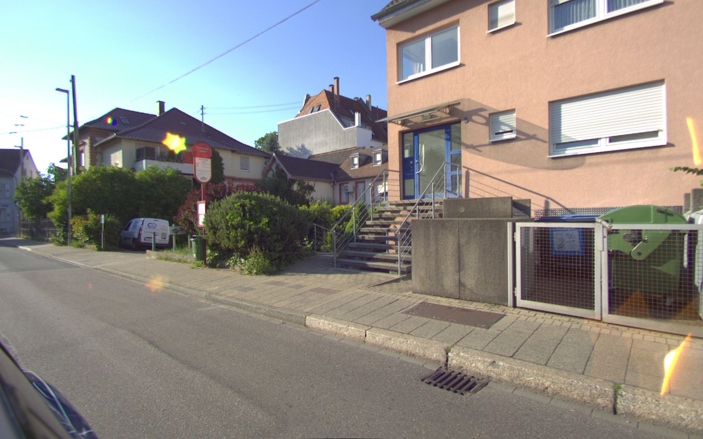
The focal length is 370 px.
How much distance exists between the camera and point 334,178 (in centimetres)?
3753

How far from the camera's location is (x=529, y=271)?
5158mm

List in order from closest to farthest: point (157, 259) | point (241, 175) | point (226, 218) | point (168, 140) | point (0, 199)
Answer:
1. point (226, 218)
2. point (157, 259)
3. point (168, 140)
4. point (241, 175)
5. point (0, 199)

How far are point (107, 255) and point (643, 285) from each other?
17.9 metres

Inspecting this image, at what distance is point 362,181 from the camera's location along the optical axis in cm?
3530

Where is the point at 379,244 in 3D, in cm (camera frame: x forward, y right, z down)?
(903, 84, 63)

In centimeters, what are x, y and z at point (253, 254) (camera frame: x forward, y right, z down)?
(922, -234, 89)

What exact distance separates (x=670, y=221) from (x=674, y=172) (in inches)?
131

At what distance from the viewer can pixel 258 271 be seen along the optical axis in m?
9.02

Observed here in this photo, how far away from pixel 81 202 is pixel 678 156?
26382mm

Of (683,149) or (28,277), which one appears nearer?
(683,149)

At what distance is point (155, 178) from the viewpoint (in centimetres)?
2365

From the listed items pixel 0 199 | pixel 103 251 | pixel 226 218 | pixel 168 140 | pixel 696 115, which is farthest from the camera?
pixel 0 199

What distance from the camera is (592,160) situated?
317 inches

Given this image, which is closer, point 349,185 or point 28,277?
point 28,277

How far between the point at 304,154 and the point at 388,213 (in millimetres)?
38871

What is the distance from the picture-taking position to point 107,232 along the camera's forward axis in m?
19.0

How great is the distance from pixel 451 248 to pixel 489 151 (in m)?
4.75

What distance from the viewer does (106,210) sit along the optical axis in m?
22.1

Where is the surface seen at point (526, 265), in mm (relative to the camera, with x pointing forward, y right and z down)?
(5162, 2554, 645)

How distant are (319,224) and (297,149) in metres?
36.5

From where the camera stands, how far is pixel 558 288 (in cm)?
647

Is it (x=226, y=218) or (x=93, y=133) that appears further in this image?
(x=93, y=133)
